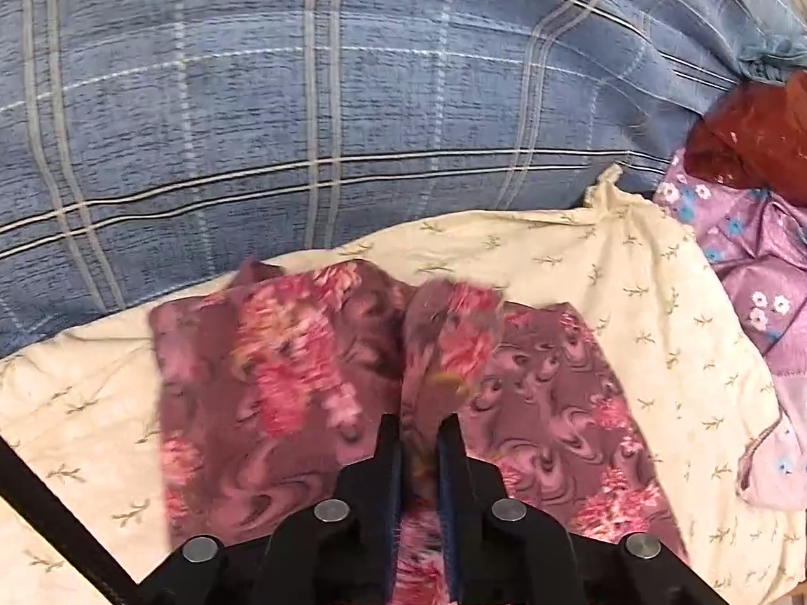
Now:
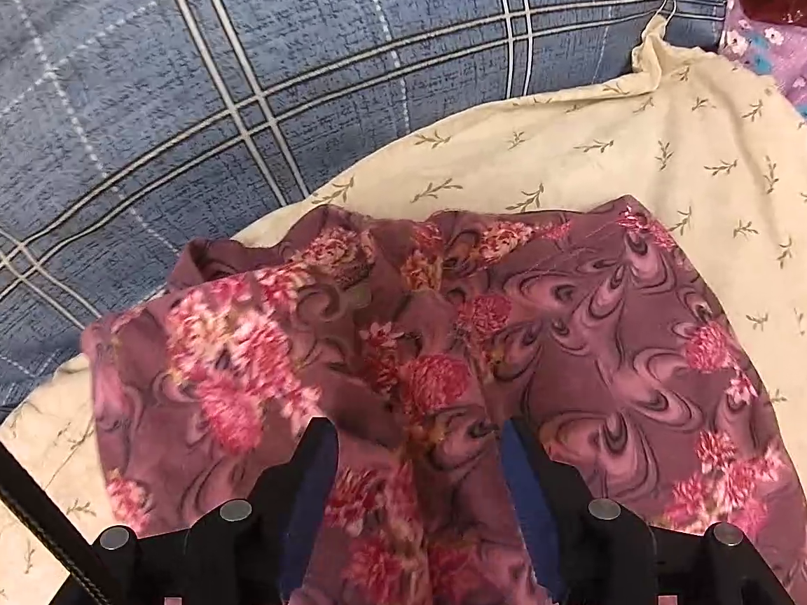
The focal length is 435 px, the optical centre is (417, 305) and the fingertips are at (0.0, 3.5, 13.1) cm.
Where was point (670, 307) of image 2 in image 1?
[588, 383]
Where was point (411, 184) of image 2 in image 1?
[415, 259]
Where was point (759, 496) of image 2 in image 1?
[643, 515]
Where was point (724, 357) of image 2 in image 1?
[622, 421]
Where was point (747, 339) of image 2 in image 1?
[637, 414]
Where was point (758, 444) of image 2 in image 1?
[642, 481]
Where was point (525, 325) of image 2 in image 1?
[494, 377]
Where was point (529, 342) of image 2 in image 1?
[496, 388]
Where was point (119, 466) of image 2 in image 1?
[182, 427]
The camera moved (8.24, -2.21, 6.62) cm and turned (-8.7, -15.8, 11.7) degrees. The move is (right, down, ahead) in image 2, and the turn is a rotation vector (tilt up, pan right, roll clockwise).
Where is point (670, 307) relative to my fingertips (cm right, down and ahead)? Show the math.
In image 1: (588, 383)
Lens distortion: too large to triangulate
Depth ~ 20.0 cm
Right of the camera ~ 13.2 cm
Down from the camera ~ 0.1 cm
From the fingertips = (right, down, depth) - fingertips = (13.2, 0.1, 20.0) - (0.0, 3.5, 13.1) = (13.2, -3.4, 6.9) cm
Between the fingers? no
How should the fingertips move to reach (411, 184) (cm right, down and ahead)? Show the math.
In image 1: (415, 259)
Lens distortion: small
Corrected for the turn = (415, 259) rotated by (8.7, 15.8, -11.7) degrees = (522, 176)
Parallax in x = 522 - 411 = 111 px
Pixels from centre = 522 - 417 = 105 px
Depth = (focal length * move right - pixels from centre * move ahead) / parallax = (435 * 8.24 - 105 * 6.62) / 111 = (3584.4 - 695.1) / 111 = 2889.3 / 111 = 26.0 cm
Right of the camera ~ -0.4 cm
Down from the camera ~ -7.4 cm
From the fingertips = (right, down, depth) - fingertips = (-0.4, -7.4, 26.0) - (0.0, 3.5, 13.1) = (-0.4, -10.9, 12.9) cm
Between the fingers? no
